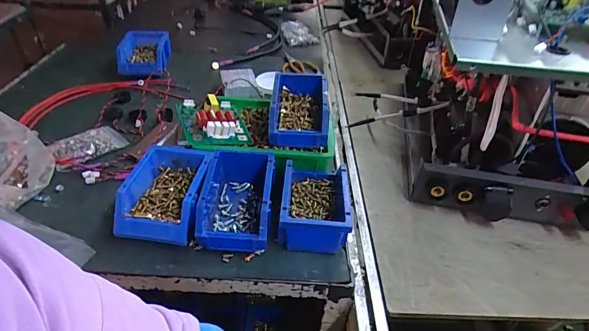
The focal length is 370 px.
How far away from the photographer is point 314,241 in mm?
533

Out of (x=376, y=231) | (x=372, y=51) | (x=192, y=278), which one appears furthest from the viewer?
(x=372, y=51)

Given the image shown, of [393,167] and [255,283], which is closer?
[255,283]

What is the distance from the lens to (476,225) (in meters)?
0.64

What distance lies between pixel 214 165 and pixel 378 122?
1.309 ft

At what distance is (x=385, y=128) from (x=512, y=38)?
29.3 centimetres

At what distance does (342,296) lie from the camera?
523 millimetres

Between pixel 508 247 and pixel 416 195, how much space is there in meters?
0.17

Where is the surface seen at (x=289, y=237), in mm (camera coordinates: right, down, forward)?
(-7, 104, 529)

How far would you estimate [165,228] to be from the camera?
0.53 meters

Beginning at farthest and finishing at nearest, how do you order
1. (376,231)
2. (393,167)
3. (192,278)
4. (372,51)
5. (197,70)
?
(372,51), (197,70), (393,167), (376,231), (192,278)

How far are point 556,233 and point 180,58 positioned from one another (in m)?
1.02

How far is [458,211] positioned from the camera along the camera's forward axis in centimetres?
65.4

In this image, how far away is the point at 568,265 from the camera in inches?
23.08

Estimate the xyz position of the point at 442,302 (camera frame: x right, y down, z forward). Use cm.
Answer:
(21.3, 19.6, 52.6)

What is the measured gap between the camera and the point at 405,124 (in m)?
0.82

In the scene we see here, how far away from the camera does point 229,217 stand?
1.920 ft

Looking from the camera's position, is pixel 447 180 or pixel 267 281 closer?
pixel 267 281

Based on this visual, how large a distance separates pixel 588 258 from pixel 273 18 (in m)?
1.16

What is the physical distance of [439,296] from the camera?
0.53 m

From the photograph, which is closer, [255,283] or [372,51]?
[255,283]

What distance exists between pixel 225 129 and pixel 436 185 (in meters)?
0.38

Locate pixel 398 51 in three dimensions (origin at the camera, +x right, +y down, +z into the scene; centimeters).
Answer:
(33.2, -36.5, 117.2)
